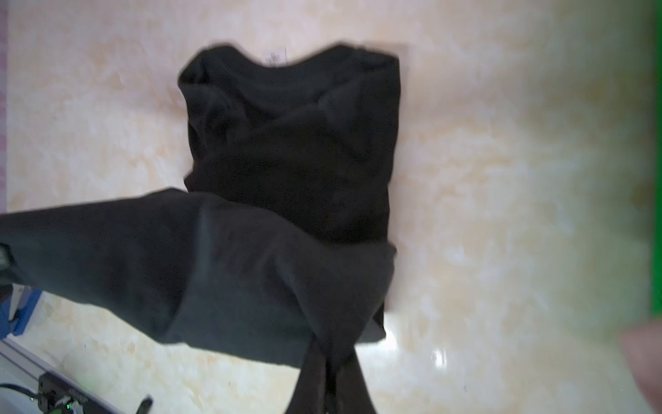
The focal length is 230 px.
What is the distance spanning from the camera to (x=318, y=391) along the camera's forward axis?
6.3 cm

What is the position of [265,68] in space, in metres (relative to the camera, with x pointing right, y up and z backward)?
(-0.070, 0.141, -0.252)

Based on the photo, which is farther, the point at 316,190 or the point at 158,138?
the point at 158,138

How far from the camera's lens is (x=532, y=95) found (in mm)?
194

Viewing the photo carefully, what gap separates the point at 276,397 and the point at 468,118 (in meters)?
0.364

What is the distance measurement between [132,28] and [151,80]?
72 millimetres

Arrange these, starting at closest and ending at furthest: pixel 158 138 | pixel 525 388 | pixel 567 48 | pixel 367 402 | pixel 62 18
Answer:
pixel 367 402 → pixel 567 48 → pixel 525 388 → pixel 158 138 → pixel 62 18

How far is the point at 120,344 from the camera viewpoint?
1.214ft

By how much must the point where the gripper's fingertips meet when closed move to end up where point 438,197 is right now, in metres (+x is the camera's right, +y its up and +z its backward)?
(0.104, 0.059, -0.126)

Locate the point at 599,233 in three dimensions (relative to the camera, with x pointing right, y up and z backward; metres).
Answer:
(0.219, -0.020, -0.188)

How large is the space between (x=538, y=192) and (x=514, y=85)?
88 mm

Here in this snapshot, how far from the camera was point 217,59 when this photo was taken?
262mm

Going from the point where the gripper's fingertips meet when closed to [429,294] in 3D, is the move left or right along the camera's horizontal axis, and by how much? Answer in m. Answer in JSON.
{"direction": "right", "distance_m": 0.100}

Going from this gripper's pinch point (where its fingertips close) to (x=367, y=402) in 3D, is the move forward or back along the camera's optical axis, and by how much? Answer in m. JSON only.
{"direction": "back", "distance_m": 0.034}

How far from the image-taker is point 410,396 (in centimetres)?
24.4

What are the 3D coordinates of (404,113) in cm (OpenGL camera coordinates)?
(7.2, 8.3, -22.2)

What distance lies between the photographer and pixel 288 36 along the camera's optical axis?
0.814 feet

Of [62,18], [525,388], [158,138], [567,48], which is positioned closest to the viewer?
[567,48]

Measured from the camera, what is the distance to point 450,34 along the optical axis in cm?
20.7

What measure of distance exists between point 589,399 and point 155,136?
0.533m

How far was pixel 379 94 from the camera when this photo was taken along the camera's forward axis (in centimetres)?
22.1

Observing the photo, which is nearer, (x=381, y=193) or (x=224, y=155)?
(x=381, y=193)

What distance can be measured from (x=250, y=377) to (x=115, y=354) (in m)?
0.256

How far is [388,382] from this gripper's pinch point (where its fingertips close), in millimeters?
209

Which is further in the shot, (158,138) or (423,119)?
(158,138)

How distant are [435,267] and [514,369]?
0.359 ft

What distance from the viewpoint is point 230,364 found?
0.309 meters
